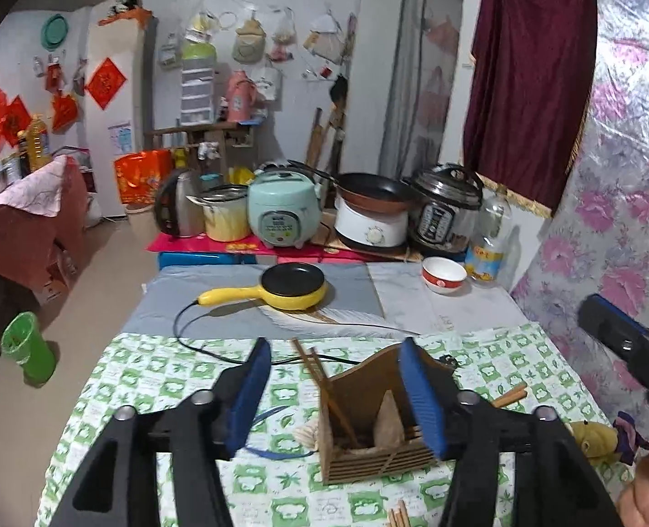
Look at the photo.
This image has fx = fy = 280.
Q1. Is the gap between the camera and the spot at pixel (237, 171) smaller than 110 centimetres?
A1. No

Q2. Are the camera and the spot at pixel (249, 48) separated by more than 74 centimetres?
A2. Yes

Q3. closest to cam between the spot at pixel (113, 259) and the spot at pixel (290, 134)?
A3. The spot at pixel (113, 259)

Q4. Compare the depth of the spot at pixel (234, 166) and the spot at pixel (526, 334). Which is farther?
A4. The spot at pixel (234, 166)

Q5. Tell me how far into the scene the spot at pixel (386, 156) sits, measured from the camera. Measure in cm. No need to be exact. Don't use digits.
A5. Two hundred fourteen centimetres

